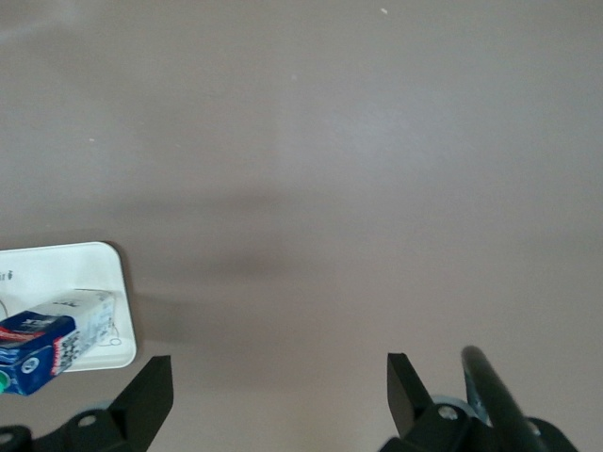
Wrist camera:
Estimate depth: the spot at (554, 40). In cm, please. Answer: 52 centimetres
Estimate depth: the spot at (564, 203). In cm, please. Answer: 56 centimetres
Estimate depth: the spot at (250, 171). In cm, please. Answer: 57 centimetres
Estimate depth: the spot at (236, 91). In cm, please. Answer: 54 centimetres
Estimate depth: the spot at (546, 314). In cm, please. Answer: 59 centimetres
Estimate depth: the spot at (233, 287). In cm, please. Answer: 60 centimetres
